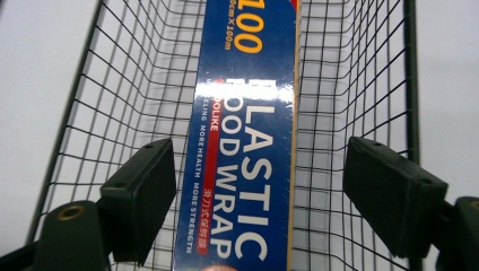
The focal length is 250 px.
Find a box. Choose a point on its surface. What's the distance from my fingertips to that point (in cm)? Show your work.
Where the fingertips would meet: at (258, 154), depth ~ 11.2 cm
Box: at (235, 223), depth ~ 10.8 cm
Ahead = object depth - fingertip depth = 10.8 - 11.2 = -0.4 cm
Right of the fingertips ~ -1.0 cm
Down from the fingertips ~ 3.0 cm
Total distance = sqrt(ahead**2 + right**2 + down**2) = sqrt((-0.4)**2 + (-1.0)**2 + 3.0**2) = 3.2 cm
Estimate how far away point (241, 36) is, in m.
0.128
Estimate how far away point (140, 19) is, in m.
0.211
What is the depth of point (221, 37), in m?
0.129
